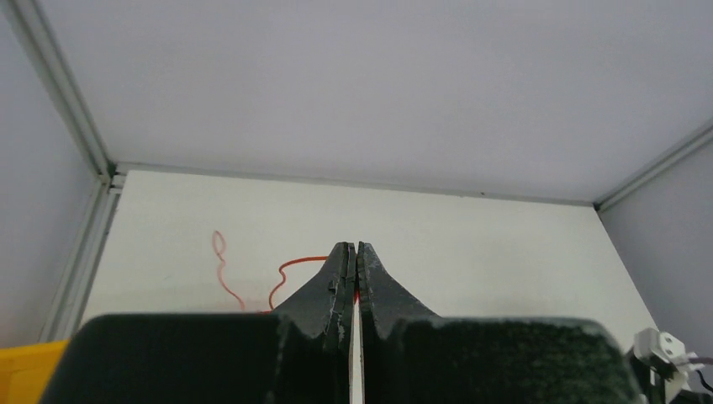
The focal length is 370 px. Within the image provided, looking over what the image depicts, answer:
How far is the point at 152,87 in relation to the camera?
55.5 cm

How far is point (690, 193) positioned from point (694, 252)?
12.7 cm

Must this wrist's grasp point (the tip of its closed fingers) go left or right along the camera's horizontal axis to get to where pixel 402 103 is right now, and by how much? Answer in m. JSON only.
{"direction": "right", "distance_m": 0.072}

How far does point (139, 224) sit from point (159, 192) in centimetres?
7.0

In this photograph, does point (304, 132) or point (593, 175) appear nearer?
point (304, 132)

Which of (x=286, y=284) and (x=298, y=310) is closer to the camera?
(x=298, y=310)

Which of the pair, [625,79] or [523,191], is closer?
[625,79]

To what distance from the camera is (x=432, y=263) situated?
0.713m

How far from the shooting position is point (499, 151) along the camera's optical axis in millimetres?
762

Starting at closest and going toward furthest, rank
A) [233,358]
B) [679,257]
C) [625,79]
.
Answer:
[233,358] → [625,79] → [679,257]

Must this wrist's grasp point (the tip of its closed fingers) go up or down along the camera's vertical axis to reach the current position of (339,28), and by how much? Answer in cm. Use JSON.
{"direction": "up", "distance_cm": 26.3}

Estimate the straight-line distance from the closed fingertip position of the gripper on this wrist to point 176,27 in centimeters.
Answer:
48.3

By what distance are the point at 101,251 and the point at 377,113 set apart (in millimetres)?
522

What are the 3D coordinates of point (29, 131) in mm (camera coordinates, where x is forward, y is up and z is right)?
(491, 100, -453)

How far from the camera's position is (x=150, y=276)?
57.3cm

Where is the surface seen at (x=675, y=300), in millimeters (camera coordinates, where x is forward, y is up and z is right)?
(803, -214, 701)

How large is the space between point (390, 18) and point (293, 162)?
0.338m

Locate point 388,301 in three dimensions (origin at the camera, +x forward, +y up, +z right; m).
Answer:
(0.085, -0.022, 0.006)

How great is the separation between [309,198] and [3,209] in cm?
44.3

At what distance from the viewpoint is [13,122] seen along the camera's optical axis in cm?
46.1

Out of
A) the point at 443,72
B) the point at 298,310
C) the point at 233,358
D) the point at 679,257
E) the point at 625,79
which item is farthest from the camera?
the point at 679,257

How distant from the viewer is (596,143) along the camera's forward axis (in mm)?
773

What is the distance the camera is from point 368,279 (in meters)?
0.099

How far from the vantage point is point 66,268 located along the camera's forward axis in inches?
23.01

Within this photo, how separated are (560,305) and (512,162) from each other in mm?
314

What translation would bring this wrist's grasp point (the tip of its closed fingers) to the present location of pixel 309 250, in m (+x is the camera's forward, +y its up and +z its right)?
(0.516, -0.064, -0.093)

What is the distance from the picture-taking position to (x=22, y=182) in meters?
0.482
